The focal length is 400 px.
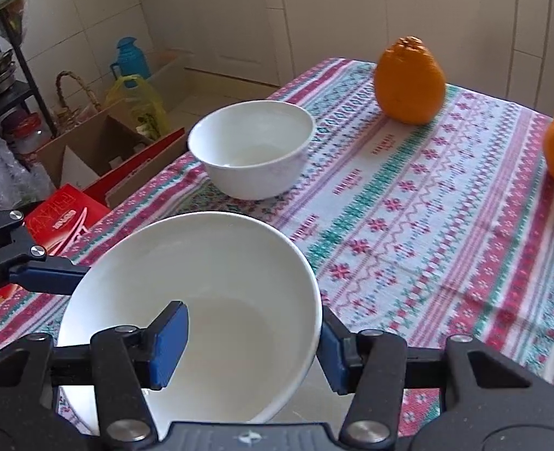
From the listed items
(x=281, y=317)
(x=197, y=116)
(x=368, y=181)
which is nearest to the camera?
(x=281, y=317)

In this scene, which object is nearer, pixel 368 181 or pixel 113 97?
pixel 368 181

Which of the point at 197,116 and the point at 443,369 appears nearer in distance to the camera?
the point at 443,369

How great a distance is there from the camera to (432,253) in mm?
300

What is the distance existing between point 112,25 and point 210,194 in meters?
1.630

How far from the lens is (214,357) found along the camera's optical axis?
0.162 m

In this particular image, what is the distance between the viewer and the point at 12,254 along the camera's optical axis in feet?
0.538

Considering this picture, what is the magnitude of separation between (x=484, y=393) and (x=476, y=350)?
0.083 feet

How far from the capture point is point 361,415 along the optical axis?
63 mm

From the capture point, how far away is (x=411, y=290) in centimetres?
28.0

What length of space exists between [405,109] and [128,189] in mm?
570

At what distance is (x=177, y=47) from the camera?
171.6 centimetres

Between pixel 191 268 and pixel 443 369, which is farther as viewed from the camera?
pixel 191 268

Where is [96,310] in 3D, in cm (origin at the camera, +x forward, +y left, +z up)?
(15.7, 7.6, -3.6)

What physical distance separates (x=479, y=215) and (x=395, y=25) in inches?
35.95

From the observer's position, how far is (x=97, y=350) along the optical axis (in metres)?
0.084

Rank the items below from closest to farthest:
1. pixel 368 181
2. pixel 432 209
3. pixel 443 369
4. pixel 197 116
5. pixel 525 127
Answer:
pixel 443 369 → pixel 432 209 → pixel 368 181 → pixel 525 127 → pixel 197 116

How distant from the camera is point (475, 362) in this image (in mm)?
86

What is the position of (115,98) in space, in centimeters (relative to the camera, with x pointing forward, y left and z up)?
(126.6, 54.6, 43.5)

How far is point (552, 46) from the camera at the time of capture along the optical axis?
75.5 centimetres

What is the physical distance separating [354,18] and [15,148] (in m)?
1.242

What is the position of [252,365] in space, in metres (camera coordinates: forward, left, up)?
(0.154, 0.009, -0.055)

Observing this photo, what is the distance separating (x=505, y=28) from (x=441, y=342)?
0.929m
